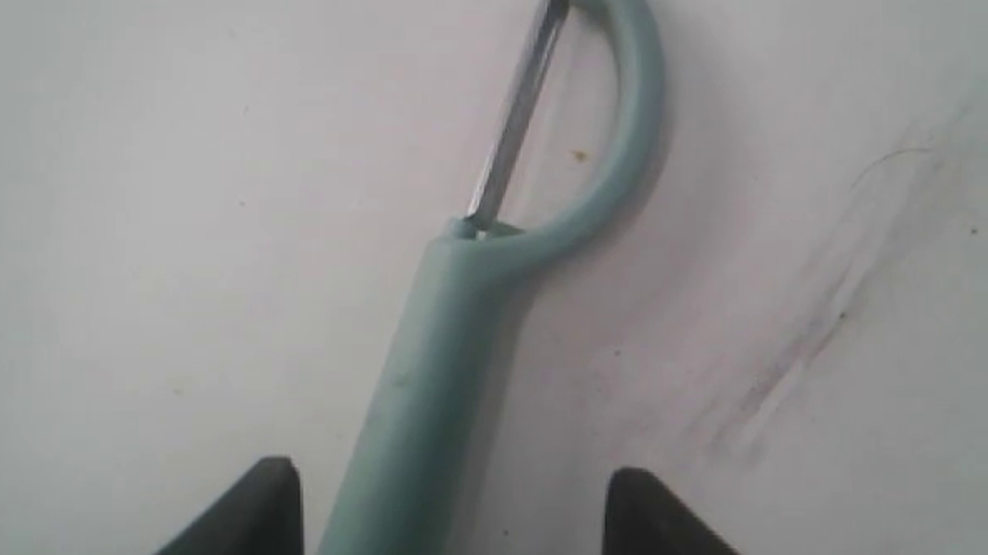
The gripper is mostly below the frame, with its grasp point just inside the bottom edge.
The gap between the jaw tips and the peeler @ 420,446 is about 3 centimeters.
